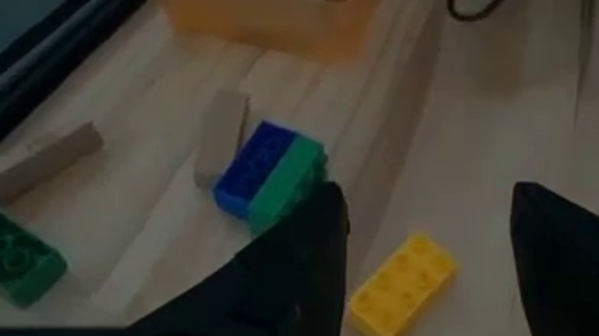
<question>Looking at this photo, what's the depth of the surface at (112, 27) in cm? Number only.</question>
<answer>50.9</answer>
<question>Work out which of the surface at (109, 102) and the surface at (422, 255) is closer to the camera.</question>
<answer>surface at (422, 255)</answer>
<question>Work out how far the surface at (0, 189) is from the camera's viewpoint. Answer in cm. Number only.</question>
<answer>39.5</answer>
